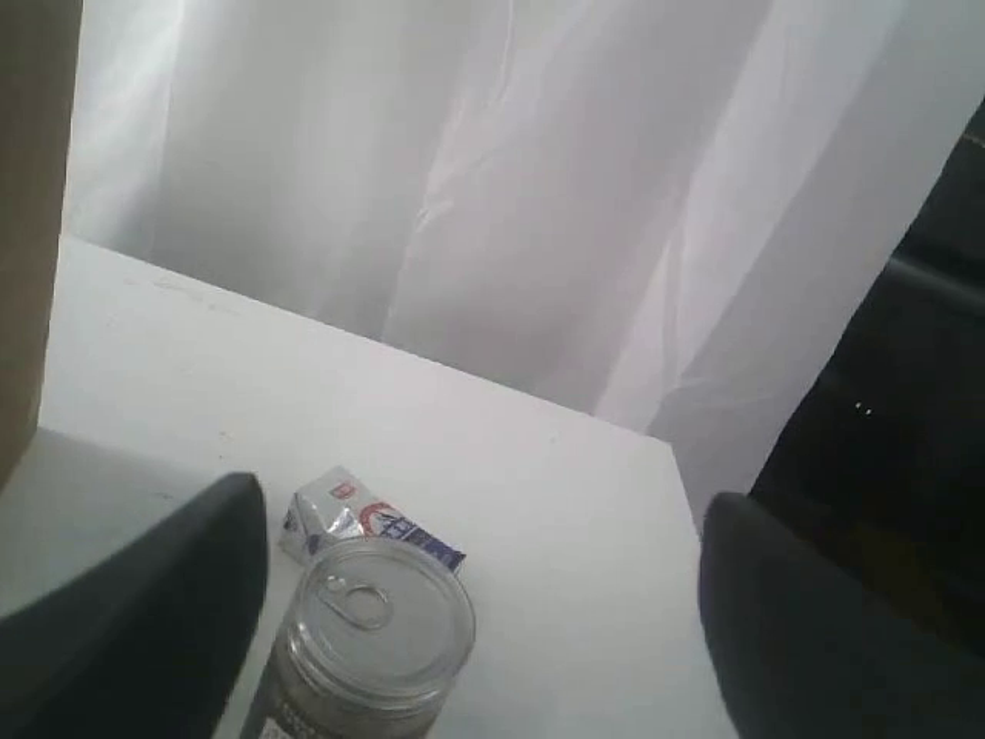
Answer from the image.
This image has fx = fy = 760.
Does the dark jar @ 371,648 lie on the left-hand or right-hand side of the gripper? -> left
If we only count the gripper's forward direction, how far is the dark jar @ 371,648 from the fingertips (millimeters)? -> 128 mm
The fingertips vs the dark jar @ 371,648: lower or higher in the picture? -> higher
